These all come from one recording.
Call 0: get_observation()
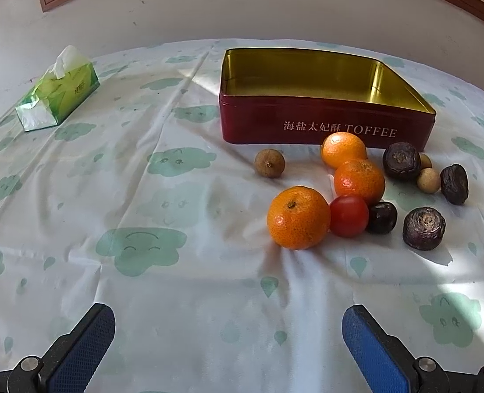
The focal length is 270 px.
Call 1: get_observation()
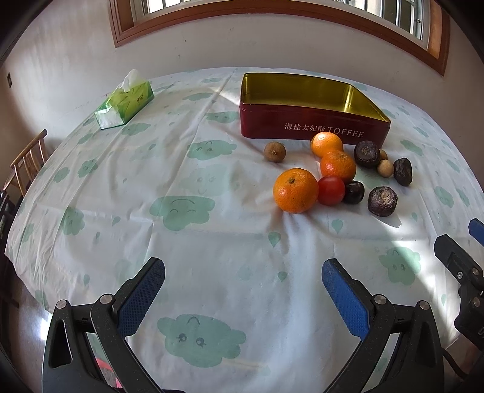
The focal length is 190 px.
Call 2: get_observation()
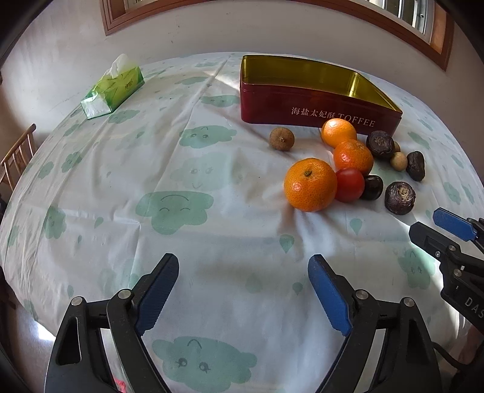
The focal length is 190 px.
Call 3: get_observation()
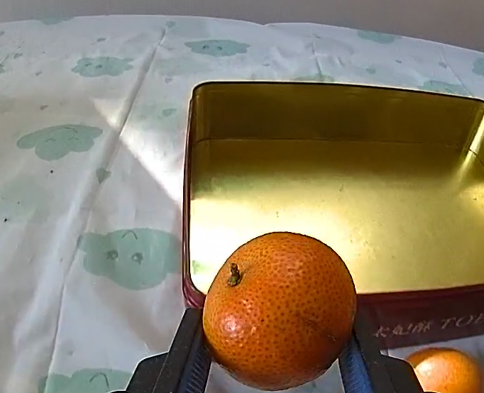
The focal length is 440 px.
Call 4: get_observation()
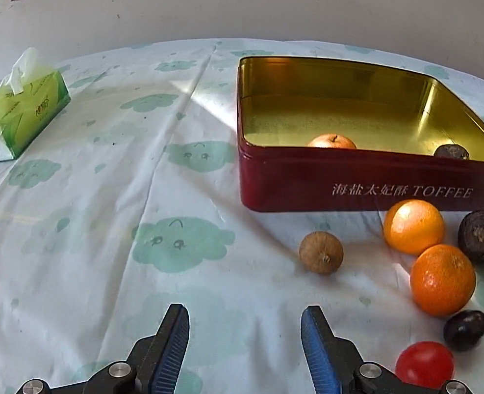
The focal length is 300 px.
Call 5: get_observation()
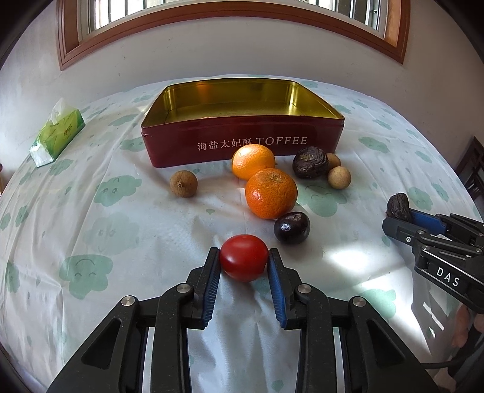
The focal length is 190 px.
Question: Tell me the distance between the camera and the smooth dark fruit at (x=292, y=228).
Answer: Approx. 12.8 cm.

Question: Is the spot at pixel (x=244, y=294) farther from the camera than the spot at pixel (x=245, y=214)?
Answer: No.

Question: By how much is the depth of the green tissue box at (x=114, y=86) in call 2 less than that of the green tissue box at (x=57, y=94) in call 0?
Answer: 7.4 cm.

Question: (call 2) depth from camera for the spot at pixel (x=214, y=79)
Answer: Approx. 30.6 cm.

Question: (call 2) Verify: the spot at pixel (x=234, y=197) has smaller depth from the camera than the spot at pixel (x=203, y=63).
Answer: Yes.

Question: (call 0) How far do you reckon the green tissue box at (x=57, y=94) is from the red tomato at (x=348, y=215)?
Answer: Approx. 42.0 cm.

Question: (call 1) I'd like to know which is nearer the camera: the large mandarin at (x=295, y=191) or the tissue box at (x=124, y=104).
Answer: The large mandarin.

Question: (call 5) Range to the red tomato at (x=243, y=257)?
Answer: Approx. 10.6 cm.

